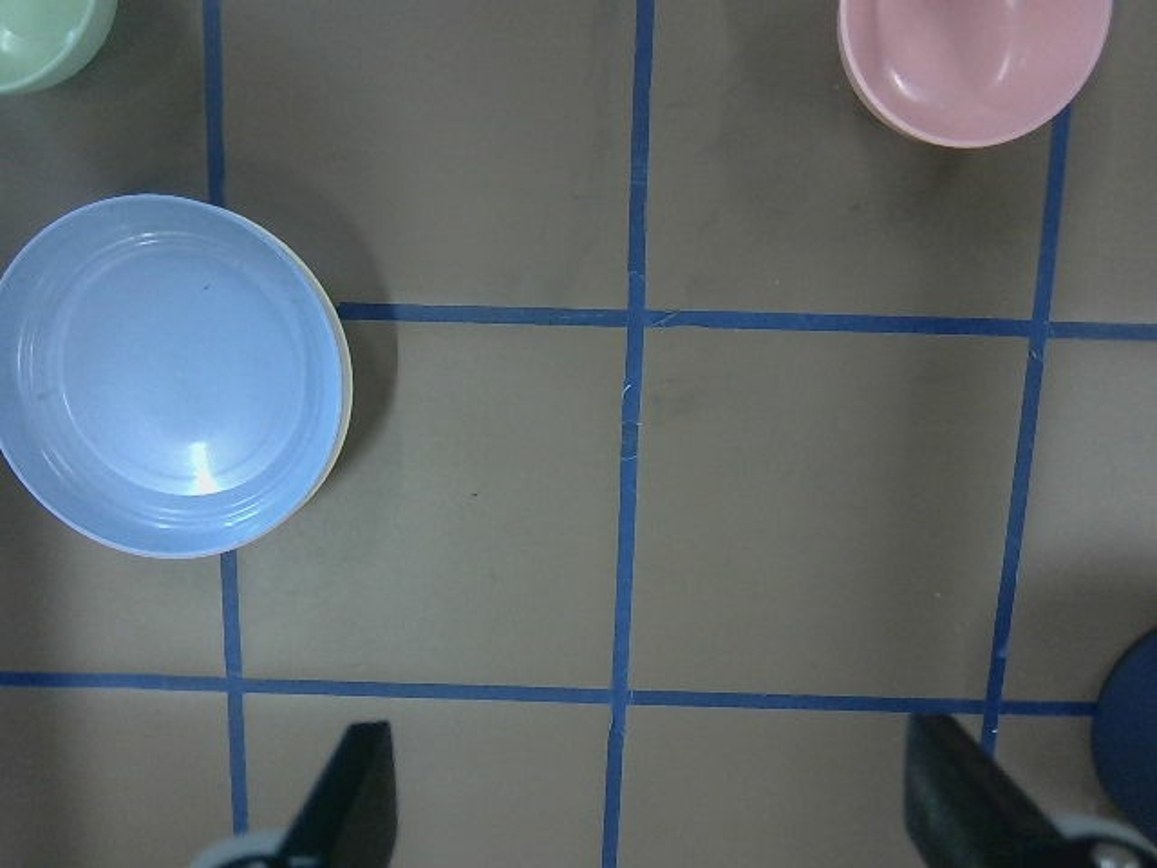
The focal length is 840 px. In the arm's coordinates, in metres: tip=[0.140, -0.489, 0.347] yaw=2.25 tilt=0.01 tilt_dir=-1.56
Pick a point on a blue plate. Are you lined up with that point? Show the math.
Blue plate: pixel (178, 384)
Spot straight below the gripper: (610, 469)
Offset right in the image ≈ -0.257 m
Offset up in the image ≈ 0.059 m
Image right, in the arm's axes = (cos(yaw), sin(yaw)) = (cos(2.25), sin(2.25)) = (-0.628, 0.778)
Image up, in the arm's axes = (-sin(yaw), cos(yaw)) = (-0.778, -0.628)
Move = offset right * image right + offset up * image up = -0.257 * (-0.628, 0.778) + 0.059 * (-0.778, -0.628) = (0.115, -0.237) m
New position = tip + move = (0.140, -0.489) + (0.115, -0.237) = (0.255, -0.726) m
Distance to move = sqrt(0.115^2 + (-0.237)^2) = 0.263 m
Lined up (within 0.02 m)? 0.263 >= 0.02, so no
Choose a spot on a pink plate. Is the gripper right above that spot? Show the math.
Pink plate: pixel (959, 73)
Spot straight below the gripper: (610, 469)
Offset right in the image ≈ 0.197 m
Offset up in the image ≈ 0.222 m
Image right, in the arm's axes = (cos(yaw), sin(yaw)) = (cos(2.25), sin(2.25)) = (-0.628, 0.778)
Image up, in the arm's axes = (-sin(yaw), cos(yaw)) = (-0.778, -0.628)
Move = offset right * image right + offset up * image up = 0.197 * (-0.628, 0.778) + 0.222 * (-0.778, -0.628) = (-0.296, 0.014) m
New position = tip + move = (0.140, -0.489) + (-0.296, 0.014) = (-0.156, -0.475) m
Distance to move = sqrt((-0.296)^2 + 0.014^2) = 0.296 m
Lined up (within 0.02 m)? 0.296 >= 0.02, so no
